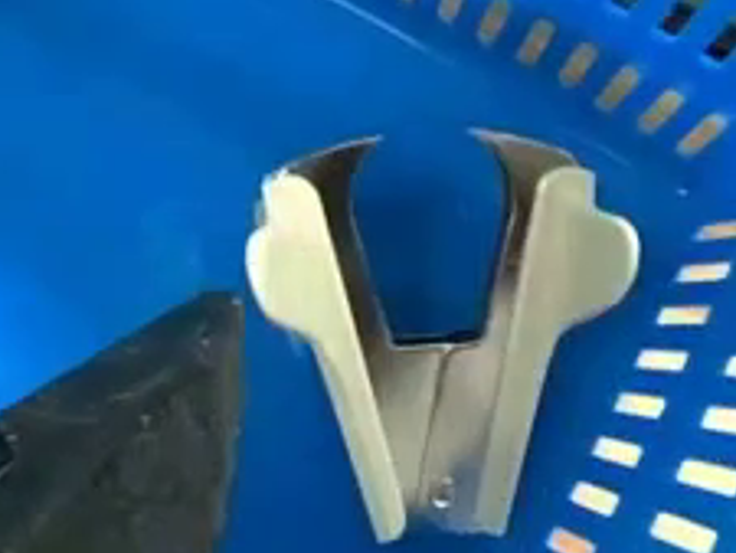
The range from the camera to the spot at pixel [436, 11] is 0.16m.
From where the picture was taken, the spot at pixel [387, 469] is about 0.15m away.
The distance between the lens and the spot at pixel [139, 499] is 0.08m.
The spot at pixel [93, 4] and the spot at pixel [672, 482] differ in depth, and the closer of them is the spot at pixel [672, 482].
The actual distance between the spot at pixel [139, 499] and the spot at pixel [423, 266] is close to 0.09m.
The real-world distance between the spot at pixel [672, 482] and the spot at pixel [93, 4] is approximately 0.11m.
